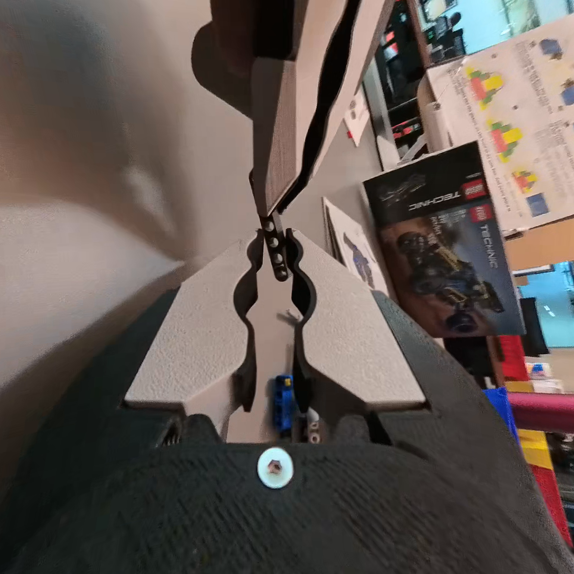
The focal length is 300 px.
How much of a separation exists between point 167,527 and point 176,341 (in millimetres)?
39

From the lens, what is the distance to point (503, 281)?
395mm

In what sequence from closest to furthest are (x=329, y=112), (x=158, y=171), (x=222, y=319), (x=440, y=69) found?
(x=222, y=319), (x=329, y=112), (x=158, y=171), (x=440, y=69)

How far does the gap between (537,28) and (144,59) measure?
1.966 ft

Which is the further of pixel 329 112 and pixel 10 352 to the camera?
pixel 329 112

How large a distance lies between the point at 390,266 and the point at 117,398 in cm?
43.3

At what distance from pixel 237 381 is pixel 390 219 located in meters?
0.398

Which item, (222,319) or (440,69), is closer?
(222,319)

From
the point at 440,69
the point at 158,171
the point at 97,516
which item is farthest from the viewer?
the point at 440,69

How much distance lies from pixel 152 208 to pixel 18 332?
0.246ft

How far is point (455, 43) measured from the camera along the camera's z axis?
6.052ft

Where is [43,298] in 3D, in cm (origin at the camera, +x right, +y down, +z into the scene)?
(-8.7, 0.3, 10.5)

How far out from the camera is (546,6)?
4.507 m

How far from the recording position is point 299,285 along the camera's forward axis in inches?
4.11

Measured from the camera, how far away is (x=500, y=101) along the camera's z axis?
1.462 feet

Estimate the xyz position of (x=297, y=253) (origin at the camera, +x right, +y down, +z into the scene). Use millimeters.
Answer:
(4, -14, 115)

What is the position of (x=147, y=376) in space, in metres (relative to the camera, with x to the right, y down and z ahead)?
(-0.032, 0.020, 0.069)

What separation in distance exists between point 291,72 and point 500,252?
389 mm

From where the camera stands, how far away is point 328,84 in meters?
0.122

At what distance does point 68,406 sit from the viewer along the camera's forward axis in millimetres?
63

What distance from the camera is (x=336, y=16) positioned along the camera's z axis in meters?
0.094

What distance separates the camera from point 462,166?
355 millimetres

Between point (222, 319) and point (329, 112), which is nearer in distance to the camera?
point (222, 319)
